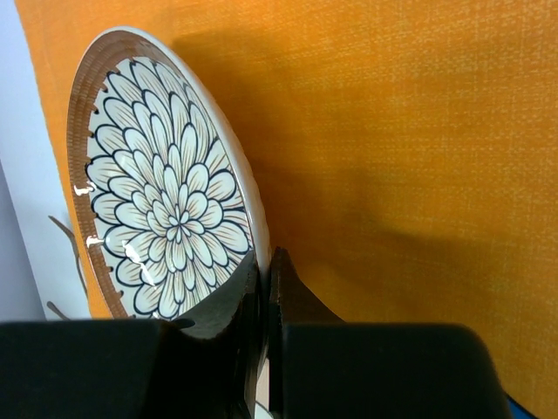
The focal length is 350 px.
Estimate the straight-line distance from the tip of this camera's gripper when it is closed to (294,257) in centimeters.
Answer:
4.0

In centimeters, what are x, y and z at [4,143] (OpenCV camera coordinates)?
(-43.2, -10.7, 53.3)

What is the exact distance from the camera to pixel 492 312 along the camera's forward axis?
127 millimetres

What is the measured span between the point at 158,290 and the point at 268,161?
132 mm

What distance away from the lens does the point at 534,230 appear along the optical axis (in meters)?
0.11

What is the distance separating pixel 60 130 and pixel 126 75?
22.8 cm

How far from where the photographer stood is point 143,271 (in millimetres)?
251

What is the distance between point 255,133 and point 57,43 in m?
0.26

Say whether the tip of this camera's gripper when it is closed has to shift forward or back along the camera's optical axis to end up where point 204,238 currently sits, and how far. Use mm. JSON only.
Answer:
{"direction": "forward", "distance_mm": 50}

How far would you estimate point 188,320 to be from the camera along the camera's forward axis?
75 millimetres

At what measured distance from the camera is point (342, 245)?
0.16 m

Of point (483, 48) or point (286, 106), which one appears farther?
point (286, 106)

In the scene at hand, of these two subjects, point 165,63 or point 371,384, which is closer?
point 371,384

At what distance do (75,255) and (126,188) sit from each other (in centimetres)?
26.6

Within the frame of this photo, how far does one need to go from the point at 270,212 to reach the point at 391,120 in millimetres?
82

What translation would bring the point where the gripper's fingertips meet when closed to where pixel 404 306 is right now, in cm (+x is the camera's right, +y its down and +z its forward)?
(5.9, 2.2, 0.2)

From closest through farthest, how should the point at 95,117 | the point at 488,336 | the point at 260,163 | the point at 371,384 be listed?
1. the point at 371,384
2. the point at 488,336
3. the point at 260,163
4. the point at 95,117

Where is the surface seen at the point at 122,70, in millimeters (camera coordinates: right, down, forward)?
(-88, -79, 190)

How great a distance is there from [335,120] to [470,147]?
55mm

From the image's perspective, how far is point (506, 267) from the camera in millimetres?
121

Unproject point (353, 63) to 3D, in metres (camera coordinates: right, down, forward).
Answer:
(0.030, -0.060, 0.139)

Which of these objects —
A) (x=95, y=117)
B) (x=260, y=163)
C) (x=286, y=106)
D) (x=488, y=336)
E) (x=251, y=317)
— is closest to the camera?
(x=251, y=317)

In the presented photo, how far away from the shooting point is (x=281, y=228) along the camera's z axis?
0.615 feet

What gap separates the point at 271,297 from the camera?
0.308ft

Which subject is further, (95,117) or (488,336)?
(95,117)

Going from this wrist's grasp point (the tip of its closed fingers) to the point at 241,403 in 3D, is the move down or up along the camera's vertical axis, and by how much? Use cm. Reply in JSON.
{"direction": "down", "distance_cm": 1.9}

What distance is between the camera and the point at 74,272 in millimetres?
471
